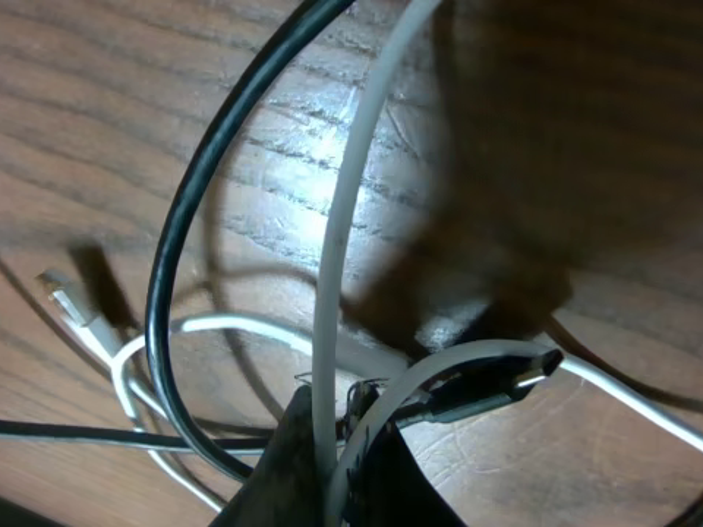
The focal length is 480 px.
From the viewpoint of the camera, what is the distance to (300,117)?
0.082 meters

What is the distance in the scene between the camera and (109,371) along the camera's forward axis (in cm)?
14.2

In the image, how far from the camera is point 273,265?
0.333ft

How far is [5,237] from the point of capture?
12.2 cm

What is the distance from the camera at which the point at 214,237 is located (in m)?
0.102

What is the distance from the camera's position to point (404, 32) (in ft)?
0.231

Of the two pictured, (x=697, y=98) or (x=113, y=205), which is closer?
(x=697, y=98)

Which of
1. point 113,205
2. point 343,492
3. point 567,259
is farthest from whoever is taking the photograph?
point 113,205

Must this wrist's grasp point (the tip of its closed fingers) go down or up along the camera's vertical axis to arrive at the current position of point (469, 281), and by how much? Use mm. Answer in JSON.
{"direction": "up", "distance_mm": 31}

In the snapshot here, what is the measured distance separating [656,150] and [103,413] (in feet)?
0.554

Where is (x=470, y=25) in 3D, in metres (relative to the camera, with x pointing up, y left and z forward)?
(0.034, -0.017, 0.068)

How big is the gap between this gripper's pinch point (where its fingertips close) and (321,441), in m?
0.026

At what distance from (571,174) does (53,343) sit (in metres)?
0.148

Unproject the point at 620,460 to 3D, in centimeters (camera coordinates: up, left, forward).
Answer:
(-4.2, -5.8, 10.4)

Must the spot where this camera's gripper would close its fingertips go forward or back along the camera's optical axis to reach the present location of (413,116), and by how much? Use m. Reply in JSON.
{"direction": "back", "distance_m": 0.018}

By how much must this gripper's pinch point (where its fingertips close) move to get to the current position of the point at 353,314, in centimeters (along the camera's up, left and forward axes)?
(2.4, -0.5, 0.7)

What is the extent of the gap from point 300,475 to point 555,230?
5.6 cm

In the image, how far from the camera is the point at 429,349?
0.334ft

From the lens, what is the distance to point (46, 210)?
0.112m

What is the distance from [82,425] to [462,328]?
145mm

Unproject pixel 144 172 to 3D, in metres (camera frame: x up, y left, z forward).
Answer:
(0.019, 0.043, 0.098)

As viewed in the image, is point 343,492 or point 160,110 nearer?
point 343,492

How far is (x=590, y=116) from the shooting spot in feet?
0.231

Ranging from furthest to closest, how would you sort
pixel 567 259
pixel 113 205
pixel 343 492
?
pixel 113 205, pixel 567 259, pixel 343 492

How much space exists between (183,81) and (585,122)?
0.220ft

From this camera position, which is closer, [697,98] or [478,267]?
[697,98]

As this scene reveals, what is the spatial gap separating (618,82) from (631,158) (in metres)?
0.012
